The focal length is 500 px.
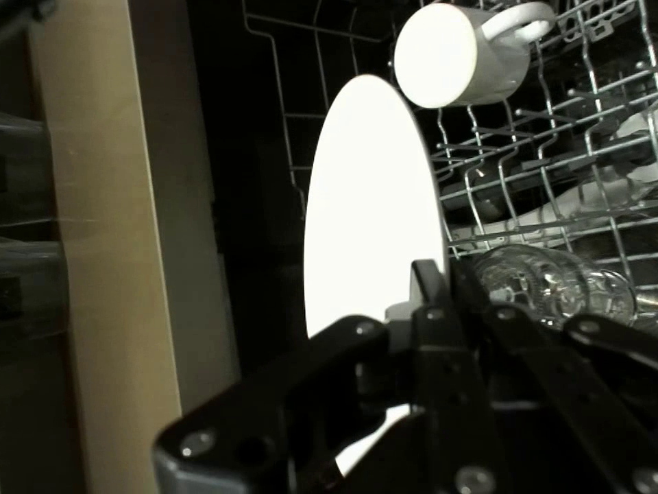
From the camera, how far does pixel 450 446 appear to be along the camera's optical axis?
7.5 cm

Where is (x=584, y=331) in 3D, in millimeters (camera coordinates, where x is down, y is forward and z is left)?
(20, 117, -61)

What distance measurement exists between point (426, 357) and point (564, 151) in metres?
0.40

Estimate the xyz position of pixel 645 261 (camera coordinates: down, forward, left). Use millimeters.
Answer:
(12, 397, -258)

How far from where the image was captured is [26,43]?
2.834 feet

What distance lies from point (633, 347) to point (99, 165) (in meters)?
0.49

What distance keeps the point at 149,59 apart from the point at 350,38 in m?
0.30

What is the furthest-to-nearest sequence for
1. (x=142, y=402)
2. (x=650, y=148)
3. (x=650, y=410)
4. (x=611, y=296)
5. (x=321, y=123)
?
(x=321, y=123) → (x=142, y=402) → (x=650, y=148) → (x=611, y=296) → (x=650, y=410)

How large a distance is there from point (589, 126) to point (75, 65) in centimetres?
51.3

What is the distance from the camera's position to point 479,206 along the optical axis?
52.5 cm

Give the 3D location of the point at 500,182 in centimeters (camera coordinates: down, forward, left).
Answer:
(-6.1, 46.2, -16.0)

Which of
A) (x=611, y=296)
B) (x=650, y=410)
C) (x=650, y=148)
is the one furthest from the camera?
(x=650, y=148)

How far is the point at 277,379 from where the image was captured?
0.10 meters

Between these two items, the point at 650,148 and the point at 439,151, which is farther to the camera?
the point at 439,151

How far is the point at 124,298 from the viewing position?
462 millimetres

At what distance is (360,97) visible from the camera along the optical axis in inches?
9.81

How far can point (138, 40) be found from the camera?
357 millimetres

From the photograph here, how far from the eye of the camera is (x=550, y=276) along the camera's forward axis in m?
0.30

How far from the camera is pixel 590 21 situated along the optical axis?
412 millimetres

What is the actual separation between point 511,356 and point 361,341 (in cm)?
3.4

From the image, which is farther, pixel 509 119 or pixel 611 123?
pixel 509 119

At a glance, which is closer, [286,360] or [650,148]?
[286,360]

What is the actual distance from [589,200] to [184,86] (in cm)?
36.0
